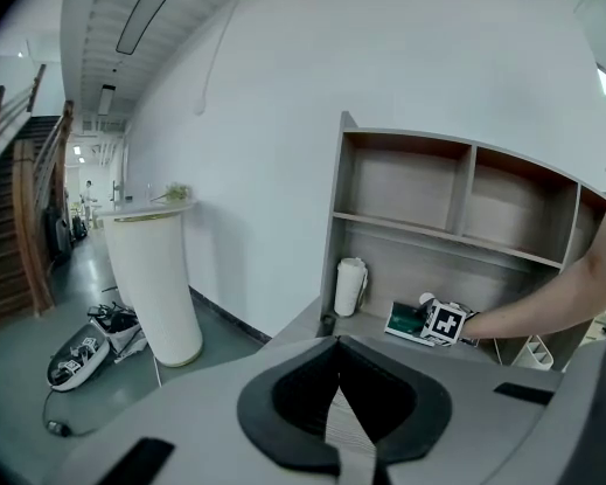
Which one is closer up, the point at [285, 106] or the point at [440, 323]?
point at [440, 323]
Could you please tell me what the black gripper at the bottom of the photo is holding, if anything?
Nothing; it appears empty.
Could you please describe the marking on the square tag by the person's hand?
A black-and-white blocky pattern
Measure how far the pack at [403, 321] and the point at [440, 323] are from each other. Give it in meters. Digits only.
0.181
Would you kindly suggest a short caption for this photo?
A gloved hand reaching over a desk with shelves
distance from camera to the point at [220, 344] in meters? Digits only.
0.884
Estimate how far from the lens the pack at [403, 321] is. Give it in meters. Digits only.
0.423
